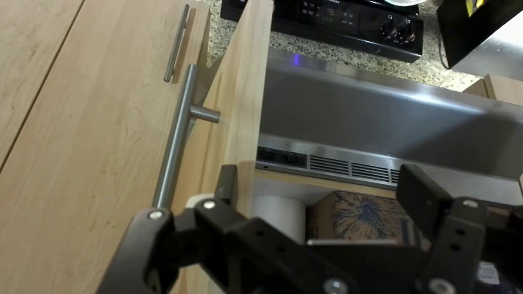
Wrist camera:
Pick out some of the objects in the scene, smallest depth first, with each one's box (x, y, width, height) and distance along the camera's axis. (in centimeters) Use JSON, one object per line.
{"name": "wooden cabinet door", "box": [0, 0, 210, 294], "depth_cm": 49.6}
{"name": "wooden cabinet door", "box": [0, 0, 83, 169], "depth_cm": 55.4}
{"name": "stainless steel range hood", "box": [257, 49, 266, 156], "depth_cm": 56.2}
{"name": "brown cardboard box", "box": [306, 191, 123, 58], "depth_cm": 59.4}
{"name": "white paper towel roll", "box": [251, 196, 55, 48], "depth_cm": 70.0}
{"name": "black stove", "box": [221, 0, 203, 62], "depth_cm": 109.9}

